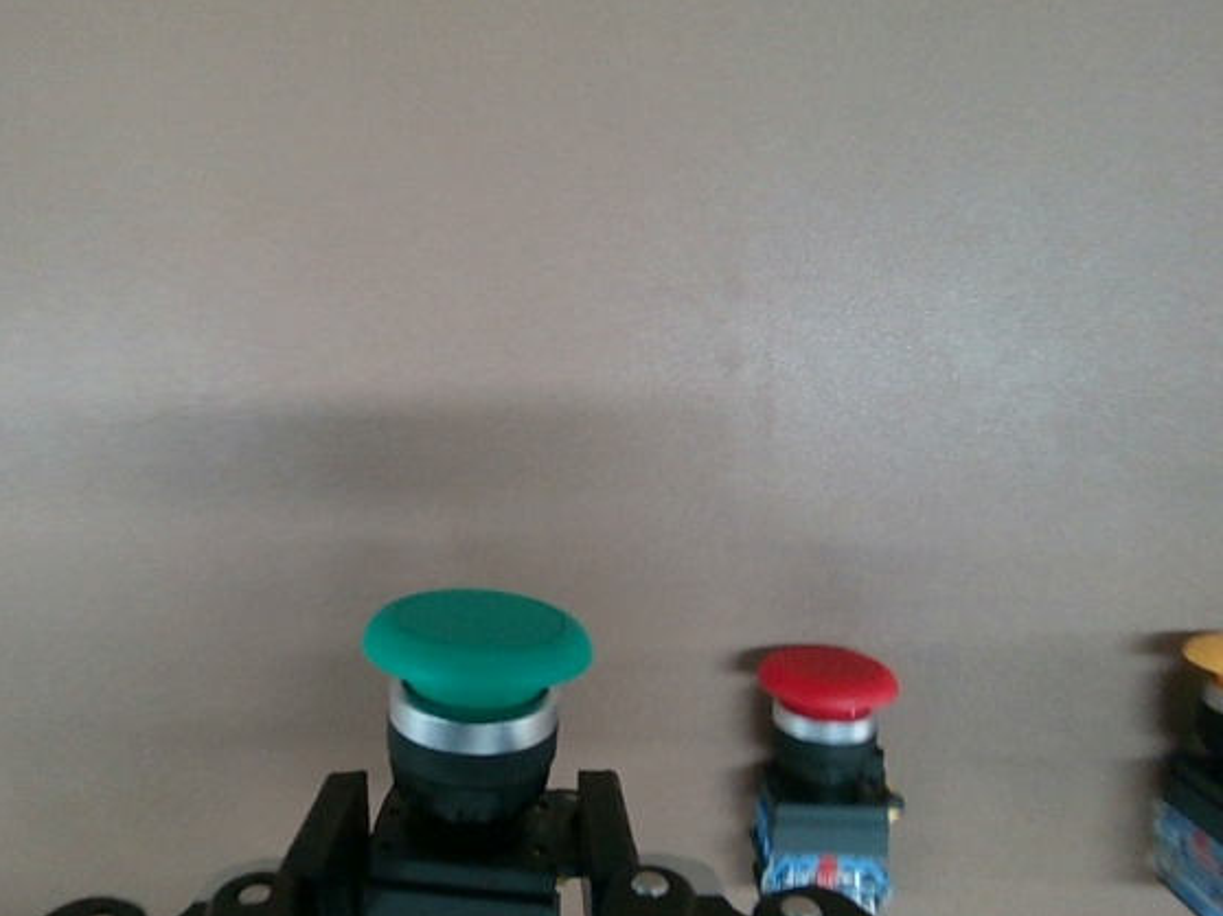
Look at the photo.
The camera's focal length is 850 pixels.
real length of the red-capped button at <816, 680>? Roughly is fine. Answer: It's about 36 millimeters long.
Tell me how long the green-capped button at <481, 651> is, end to end. Roughly is fine. Answer: Around 37 millimeters, longest side.
Looking at this photo, is the green-capped button at <481, 651> or the red-capped button at <816, 680> farther from where the picture was taken? Answer: The farther one is the red-capped button.
